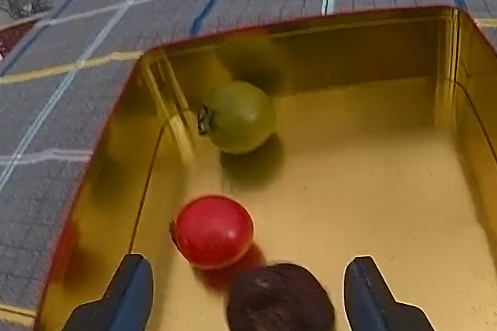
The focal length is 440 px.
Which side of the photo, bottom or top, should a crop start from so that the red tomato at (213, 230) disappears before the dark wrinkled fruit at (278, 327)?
Top
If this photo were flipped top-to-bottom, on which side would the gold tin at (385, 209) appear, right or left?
Right
